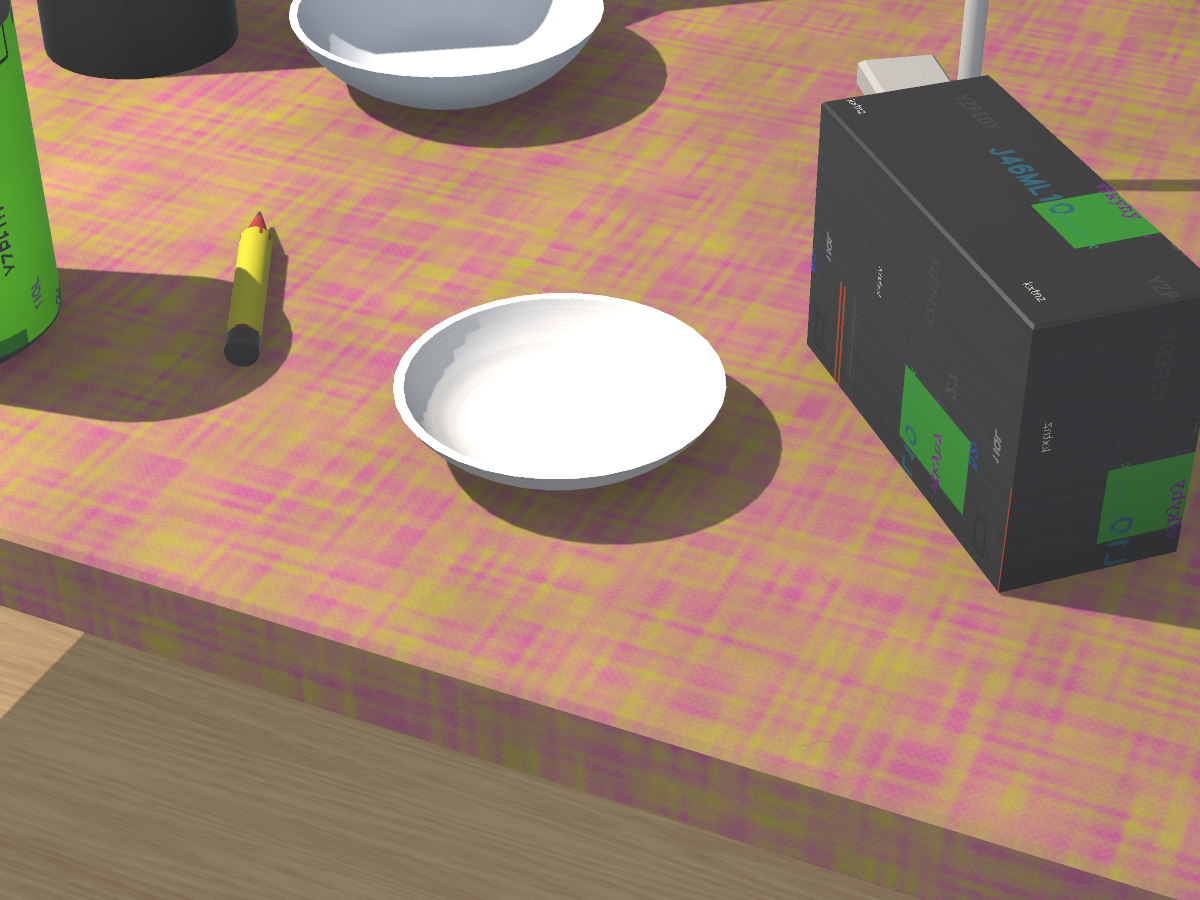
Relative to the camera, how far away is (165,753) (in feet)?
5.112

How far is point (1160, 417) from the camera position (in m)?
0.569

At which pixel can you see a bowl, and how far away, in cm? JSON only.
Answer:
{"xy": [444, 46], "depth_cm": 85.2}

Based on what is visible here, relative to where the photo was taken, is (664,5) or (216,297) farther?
(664,5)

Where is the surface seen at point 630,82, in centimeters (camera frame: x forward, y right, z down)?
(83.5, 1.2, -14.0)

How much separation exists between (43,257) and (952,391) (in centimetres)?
28.4

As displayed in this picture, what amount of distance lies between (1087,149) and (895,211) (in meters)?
0.215

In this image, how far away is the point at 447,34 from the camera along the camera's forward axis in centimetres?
86.1

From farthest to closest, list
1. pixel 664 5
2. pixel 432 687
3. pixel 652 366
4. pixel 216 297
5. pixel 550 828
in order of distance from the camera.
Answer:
pixel 550 828 > pixel 664 5 > pixel 216 297 > pixel 652 366 > pixel 432 687

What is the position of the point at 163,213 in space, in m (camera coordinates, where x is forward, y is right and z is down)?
(0.755, -0.150, -0.081)

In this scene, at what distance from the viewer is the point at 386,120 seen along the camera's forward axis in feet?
2.660

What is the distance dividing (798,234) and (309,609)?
9.58 inches

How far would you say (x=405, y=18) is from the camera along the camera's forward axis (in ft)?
2.831

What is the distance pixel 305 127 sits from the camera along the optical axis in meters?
0.807

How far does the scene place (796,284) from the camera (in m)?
0.716

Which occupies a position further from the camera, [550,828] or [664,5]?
[550,828]

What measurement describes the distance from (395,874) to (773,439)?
886 mm

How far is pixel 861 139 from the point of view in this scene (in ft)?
2.024
